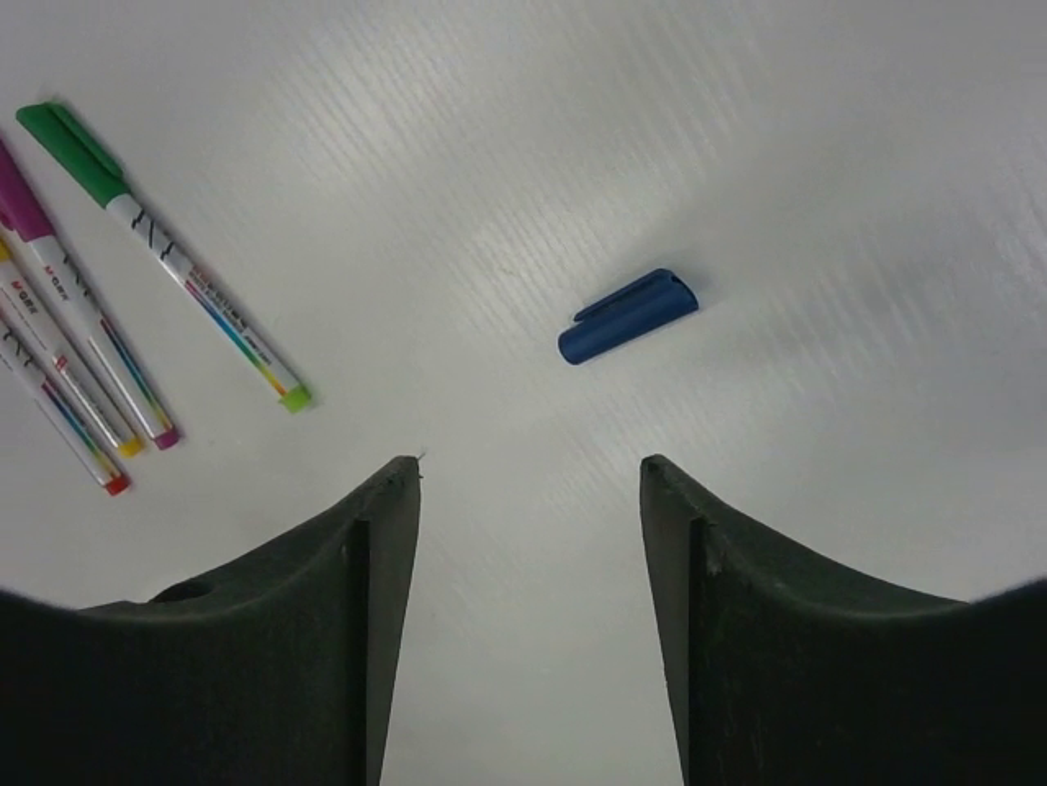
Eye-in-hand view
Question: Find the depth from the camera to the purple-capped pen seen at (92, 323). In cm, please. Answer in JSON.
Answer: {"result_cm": 26.8}

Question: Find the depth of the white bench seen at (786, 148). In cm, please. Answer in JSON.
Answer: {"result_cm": 15.1}

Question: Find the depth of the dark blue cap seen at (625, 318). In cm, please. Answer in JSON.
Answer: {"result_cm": 17.7}

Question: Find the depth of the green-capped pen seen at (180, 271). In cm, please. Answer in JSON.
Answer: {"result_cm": 23.5}

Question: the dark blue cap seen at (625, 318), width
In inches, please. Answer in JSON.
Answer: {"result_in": 0.6}

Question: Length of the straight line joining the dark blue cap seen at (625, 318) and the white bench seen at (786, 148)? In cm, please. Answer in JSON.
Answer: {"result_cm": 5.7}

